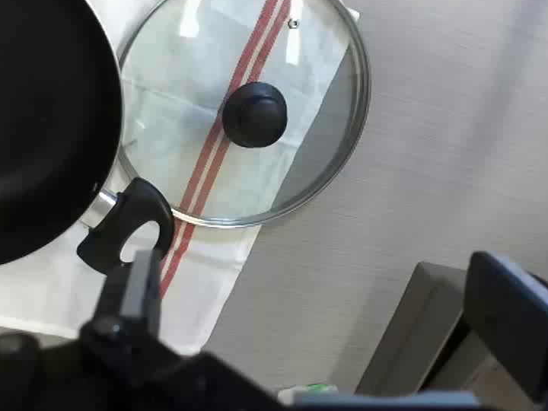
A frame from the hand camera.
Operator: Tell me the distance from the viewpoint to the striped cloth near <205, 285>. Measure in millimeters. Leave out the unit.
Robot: 580
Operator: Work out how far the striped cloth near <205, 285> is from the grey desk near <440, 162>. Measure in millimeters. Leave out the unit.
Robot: 280
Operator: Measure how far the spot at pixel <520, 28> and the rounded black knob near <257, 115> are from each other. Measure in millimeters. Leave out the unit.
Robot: 292
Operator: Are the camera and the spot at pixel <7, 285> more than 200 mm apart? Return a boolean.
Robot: True
